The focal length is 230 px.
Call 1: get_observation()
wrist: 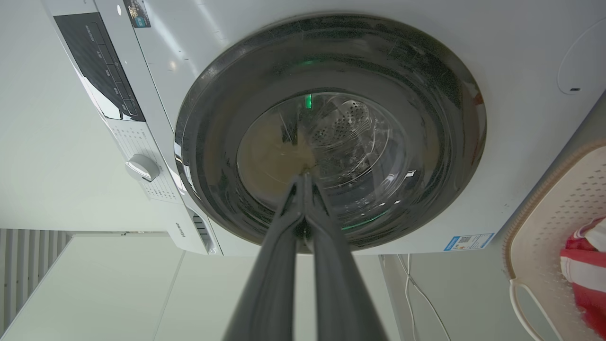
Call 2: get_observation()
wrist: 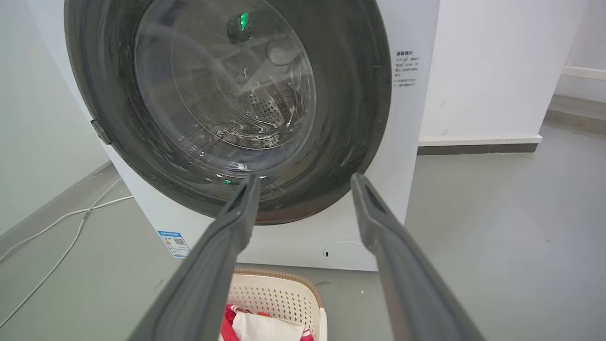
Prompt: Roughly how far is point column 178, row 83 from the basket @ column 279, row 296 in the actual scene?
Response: 45.7 cm

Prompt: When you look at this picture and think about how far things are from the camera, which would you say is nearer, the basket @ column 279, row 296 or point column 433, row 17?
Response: point column 433, row 17

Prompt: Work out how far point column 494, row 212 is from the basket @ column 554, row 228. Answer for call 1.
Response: 14.6 cm

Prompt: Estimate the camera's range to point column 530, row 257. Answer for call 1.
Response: 40.6 cm

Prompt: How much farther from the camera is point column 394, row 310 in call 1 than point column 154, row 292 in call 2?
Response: 67.8 cm

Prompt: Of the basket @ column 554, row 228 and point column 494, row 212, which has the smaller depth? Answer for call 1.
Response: the basket @ column 554, row 228

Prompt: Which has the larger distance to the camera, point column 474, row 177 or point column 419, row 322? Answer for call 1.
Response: point column 419, row 322

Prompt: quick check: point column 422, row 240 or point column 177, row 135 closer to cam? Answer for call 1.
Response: point column 177, row 135

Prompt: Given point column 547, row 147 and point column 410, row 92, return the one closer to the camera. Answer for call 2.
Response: point column 410, row 92

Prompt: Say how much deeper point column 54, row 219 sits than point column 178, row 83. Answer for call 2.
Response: 55.8 cm

